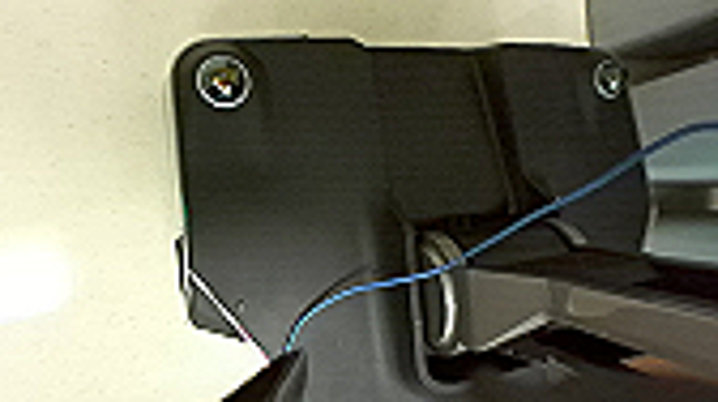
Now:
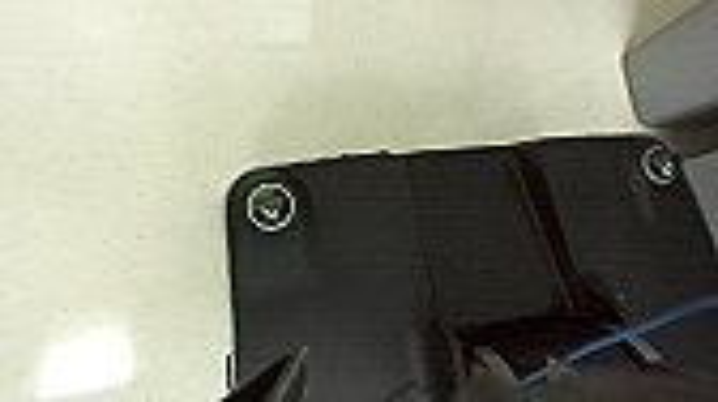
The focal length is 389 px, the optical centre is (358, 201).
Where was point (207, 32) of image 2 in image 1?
out of view
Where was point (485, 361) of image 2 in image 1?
[437, 243]
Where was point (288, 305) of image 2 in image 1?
[242, 187]
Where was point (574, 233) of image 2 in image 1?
[525, 137]
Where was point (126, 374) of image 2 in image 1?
[62, 269]
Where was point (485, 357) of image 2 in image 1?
[437, 240]
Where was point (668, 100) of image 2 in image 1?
[621, 30]
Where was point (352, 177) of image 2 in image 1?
[313, 60]
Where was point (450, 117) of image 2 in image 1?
[414, 26]
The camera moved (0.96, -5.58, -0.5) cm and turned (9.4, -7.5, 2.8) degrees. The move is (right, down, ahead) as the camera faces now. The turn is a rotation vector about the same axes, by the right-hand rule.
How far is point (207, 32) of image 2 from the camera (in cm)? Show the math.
Same point in image 1: out of view, so can't triangulate
Depth by eye ~ 75.7 cm
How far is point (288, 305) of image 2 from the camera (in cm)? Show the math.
Same point in image 1: (242, 187)
Lens distortion: small
Without the rotation = (242, 187) rotated by (-9.4, 7.5, -2.8) degrees = (296, 255)
Parallax in y = 255 - 305 = -50 px
Pixels from centre = 255 - 201 = 54 px
Depth = (focal length * move down - pixels from centre * move ahead) / parallax = (389 * (-5.58) - 54 * (-0.5)) / (-50) = (-2170.62 - (-27)) / (-50) = -2143.62 / (-50) = 42.9 cm
